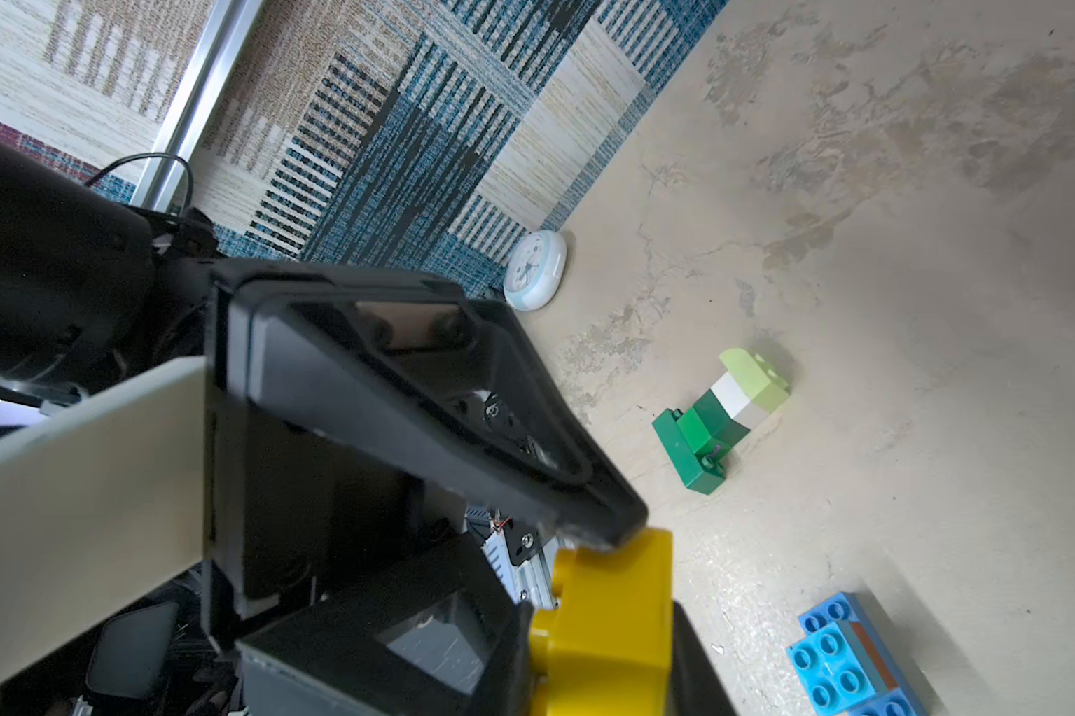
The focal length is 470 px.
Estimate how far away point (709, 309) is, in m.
0.432
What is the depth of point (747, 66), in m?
0.502
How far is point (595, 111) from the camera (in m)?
0.649
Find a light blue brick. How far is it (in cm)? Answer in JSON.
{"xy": [838, 677], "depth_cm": 23.3}
